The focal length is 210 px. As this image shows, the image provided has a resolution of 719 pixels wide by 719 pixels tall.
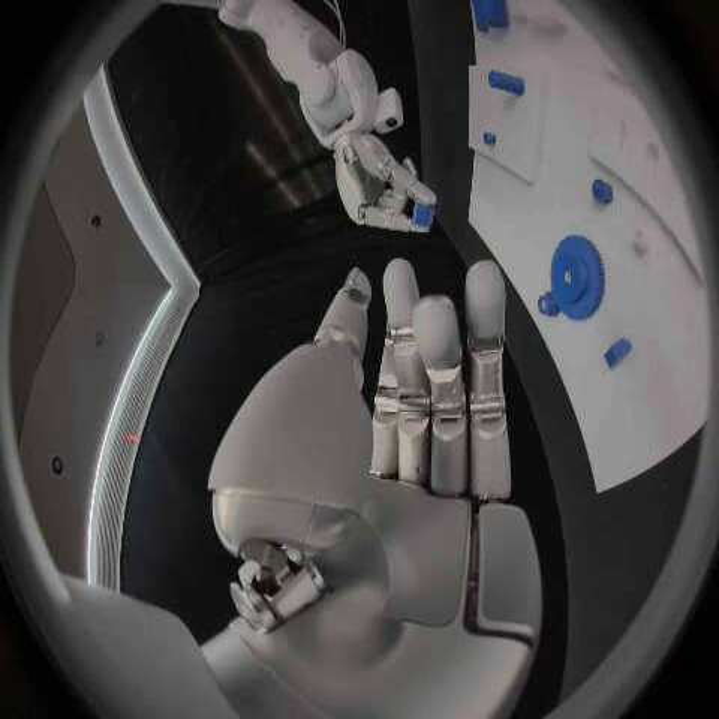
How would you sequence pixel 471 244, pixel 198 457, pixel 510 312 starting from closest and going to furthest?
1. pixel 510 312
2. pixel 471 244
3. pixel 198 457

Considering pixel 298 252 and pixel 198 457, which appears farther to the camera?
pixel 298 252

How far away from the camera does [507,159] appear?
15.3cm

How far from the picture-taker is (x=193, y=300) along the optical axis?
1.260 metres

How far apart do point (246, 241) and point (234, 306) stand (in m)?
0.393

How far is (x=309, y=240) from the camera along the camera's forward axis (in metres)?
1.163

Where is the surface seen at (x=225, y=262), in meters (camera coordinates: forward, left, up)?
(1.216, 0.990, 0.562)

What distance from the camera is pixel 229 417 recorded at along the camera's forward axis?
715 mm

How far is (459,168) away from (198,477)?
111.3cm

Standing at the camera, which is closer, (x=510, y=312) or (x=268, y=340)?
(x=510, y=312)

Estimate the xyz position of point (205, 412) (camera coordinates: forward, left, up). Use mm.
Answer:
(753, 708, -189)

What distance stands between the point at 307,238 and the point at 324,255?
24.5 centimetres

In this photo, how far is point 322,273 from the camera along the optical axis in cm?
96.7

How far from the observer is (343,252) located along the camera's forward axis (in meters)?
1.011

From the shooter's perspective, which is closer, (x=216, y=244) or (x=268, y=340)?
(x=268, y=340)

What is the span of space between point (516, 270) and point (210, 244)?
5.470ft

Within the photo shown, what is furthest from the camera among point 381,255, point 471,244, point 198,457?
point 381,255

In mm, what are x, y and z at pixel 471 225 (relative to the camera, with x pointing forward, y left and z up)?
(302, -190, 190)

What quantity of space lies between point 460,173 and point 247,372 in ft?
2.945

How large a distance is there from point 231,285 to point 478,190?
1427 mm

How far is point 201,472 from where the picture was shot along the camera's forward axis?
0.622 m

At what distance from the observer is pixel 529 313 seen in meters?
0.199

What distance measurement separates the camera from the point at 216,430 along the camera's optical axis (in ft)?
2.296
